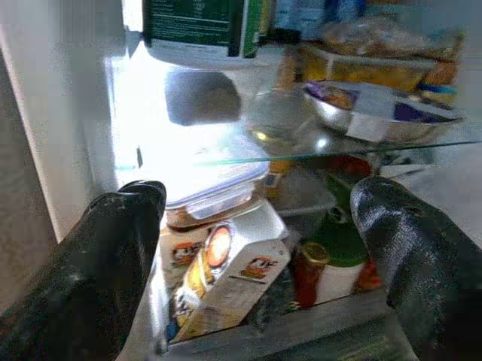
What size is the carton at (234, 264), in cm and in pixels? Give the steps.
True size ≈ 19.9 cm
Edges: (173, 340), (276, 213)
Size in the image = √((276 - 173)² + (340 - 213)²) = 164 px
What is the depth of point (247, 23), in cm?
20.2
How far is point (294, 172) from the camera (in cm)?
46.6
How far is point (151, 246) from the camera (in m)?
0.086
